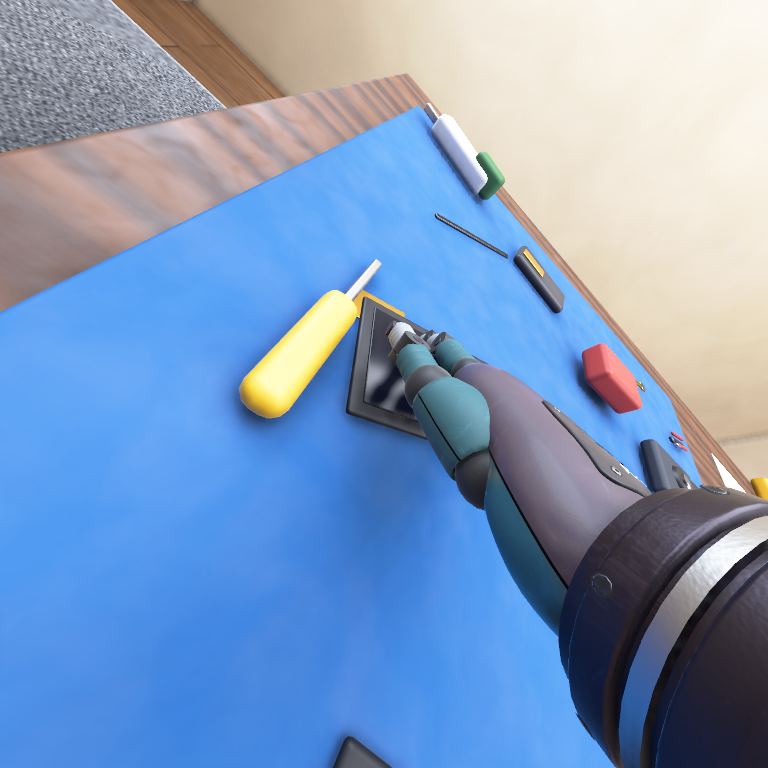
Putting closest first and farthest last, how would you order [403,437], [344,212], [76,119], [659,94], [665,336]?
[403,437] → [344,212] → [76,119] → [659,94] → [665,336]

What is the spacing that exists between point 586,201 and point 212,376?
2.022m

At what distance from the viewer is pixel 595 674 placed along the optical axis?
0.049m

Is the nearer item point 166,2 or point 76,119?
point 76,119

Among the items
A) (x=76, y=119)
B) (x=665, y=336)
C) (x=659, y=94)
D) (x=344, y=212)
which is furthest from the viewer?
(x=665, y=336)

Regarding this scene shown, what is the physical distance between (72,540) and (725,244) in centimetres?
239.9

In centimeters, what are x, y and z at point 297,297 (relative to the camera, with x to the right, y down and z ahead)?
(-5.7, -5.7, 19.2)

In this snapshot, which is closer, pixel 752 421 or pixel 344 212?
pixel 344 212

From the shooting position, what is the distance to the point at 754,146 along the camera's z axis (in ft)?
3.975

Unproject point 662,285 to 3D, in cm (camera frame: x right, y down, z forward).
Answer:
(160.8, -56.9, 167.3)

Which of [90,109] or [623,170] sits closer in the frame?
[90,109]

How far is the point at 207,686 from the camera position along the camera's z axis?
103mm

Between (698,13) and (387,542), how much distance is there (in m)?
2.013

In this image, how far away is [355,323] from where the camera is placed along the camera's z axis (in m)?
0.213

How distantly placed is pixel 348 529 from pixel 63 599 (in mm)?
103

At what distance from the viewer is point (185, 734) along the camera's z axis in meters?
0.096

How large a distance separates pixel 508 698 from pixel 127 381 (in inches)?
10.26

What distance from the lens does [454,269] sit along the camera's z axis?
0.338 meters

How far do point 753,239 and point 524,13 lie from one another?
1485mm

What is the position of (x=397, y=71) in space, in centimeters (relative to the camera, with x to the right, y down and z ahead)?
(6.5, -150.4, 139.5)

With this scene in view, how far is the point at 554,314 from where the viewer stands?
483 mm

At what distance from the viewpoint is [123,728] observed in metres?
0.090

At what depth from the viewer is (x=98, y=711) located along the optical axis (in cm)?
8.8
